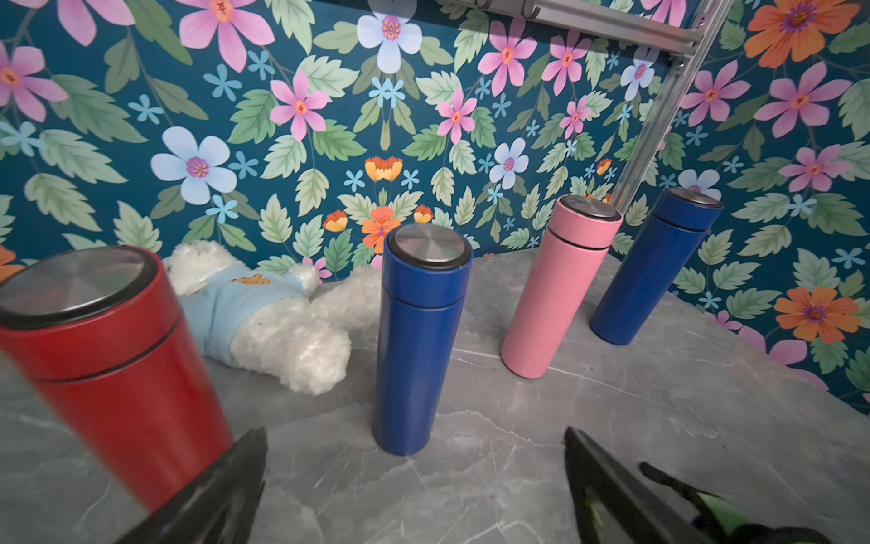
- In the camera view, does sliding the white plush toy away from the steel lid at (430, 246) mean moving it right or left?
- Left.
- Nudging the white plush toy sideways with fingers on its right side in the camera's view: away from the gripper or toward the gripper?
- Away from the gripper.
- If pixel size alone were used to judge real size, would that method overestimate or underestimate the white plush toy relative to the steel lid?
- Underestimate.
